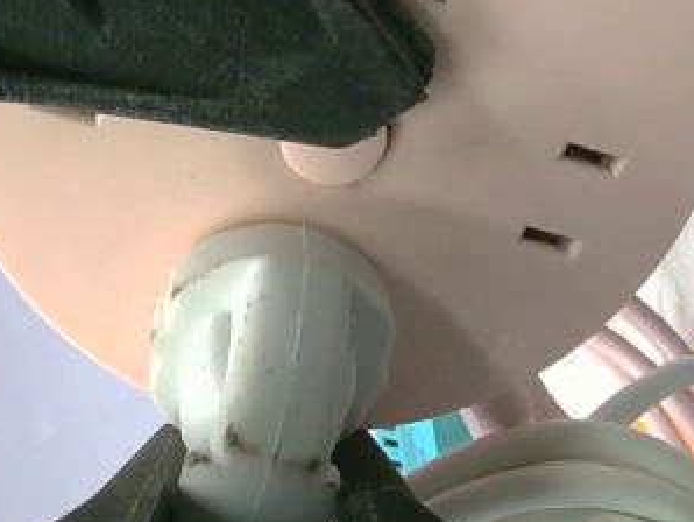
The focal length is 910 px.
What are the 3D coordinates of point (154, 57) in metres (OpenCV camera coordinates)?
(-0.021, -0.022, 0.102)

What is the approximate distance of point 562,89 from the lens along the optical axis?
11.5 cm

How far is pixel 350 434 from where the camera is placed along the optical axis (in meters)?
0.129

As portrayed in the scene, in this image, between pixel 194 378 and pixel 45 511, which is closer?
pixel 194 378

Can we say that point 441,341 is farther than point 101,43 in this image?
Yes

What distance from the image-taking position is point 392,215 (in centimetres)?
12.3

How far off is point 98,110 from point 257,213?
26 millimetres

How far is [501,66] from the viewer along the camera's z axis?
0.370ft

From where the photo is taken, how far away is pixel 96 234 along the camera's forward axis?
12.3 centimetres

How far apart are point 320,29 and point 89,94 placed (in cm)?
2.6

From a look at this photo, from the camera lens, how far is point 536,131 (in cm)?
11.7

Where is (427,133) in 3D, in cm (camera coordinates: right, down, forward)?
(1.0, -1.6, 11.7)

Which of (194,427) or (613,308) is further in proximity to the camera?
(613,308)

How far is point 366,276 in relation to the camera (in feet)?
0.408

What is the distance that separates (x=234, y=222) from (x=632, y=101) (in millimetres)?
53

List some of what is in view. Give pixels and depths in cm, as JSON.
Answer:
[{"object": "round pink socket", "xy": [536, 50], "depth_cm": 11.2}, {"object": "pale plug", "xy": [268, 353], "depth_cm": 11.2}]

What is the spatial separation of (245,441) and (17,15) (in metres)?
0.054

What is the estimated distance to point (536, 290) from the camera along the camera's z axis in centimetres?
13.0
